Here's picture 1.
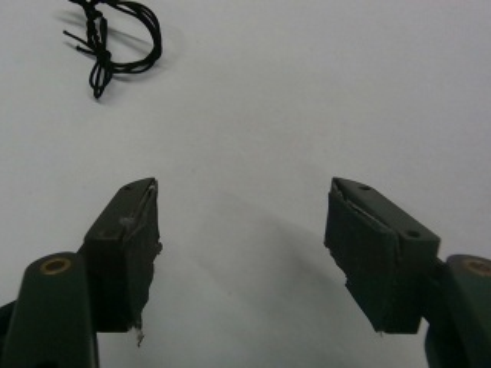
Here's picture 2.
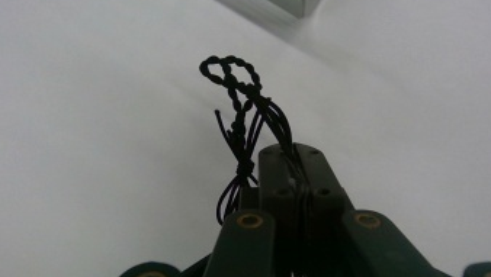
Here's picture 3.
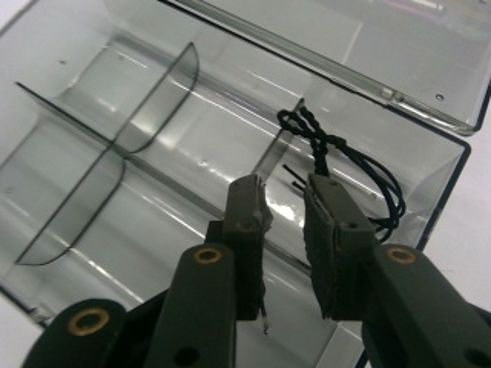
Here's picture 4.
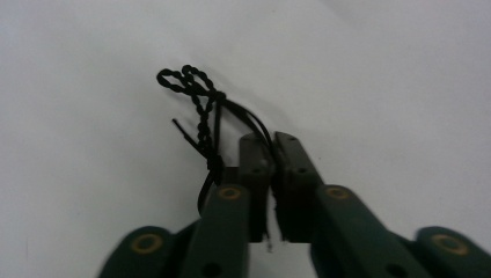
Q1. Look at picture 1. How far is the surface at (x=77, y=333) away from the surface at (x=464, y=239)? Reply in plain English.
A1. In the real scene, the surface at (x=77, y=333) and the surface at (x=464, y=239) are separated by 136 mm, point to point.

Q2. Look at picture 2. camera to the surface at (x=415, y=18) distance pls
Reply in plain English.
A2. The distance from the camera to the surface at (x=415, y=18) is 161 mm.

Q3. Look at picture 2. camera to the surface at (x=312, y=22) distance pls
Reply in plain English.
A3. In camera coordinates, the surface at (x=312, y=22) has a depth of 170 mm.

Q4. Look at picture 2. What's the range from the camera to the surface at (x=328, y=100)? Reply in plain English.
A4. Looking through the camera, the surface at (x=328, y=100) is about 169 mm away.

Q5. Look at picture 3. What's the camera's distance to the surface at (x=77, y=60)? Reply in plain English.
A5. The camera is separated from the surface at (x=77, y=60) by 186 mm.

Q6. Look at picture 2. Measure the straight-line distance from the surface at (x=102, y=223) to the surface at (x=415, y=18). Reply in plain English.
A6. The real-world distance between the surface at (x=102, y=223) and the surface at (x=415, y=18) is approximately 214 mm.

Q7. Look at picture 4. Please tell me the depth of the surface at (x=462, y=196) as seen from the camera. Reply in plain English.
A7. The surface at (x=462, y=196) is at a depth of 111 mm.

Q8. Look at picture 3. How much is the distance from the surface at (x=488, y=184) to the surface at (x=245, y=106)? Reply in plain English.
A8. The surface at (x=245, y=106) lies at a distance from the surface at (x=488, y=184) of about 118 mm.

